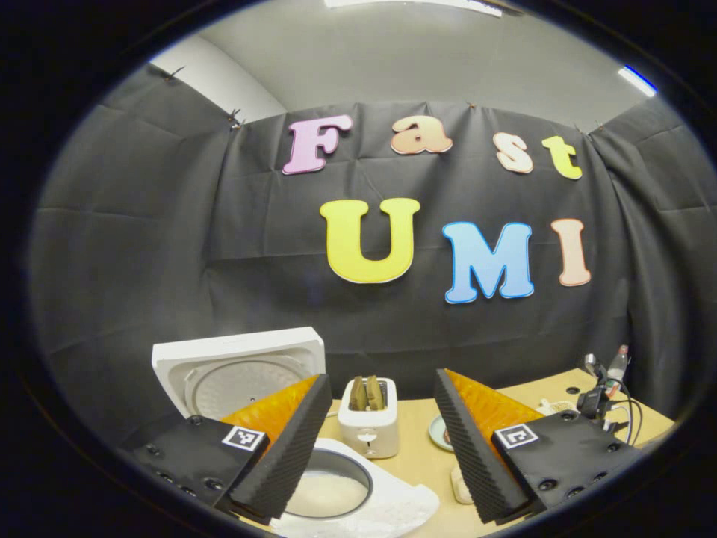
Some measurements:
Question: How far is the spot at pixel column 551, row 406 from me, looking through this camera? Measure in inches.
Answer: 17.5 in

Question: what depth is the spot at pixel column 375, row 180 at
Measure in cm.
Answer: 88.1 cm

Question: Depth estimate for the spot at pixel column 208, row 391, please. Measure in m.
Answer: 0.229 m

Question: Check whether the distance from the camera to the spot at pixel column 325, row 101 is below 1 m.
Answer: no

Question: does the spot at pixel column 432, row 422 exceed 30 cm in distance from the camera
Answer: yes

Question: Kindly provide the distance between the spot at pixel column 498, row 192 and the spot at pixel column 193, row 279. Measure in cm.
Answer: 128.7 cm

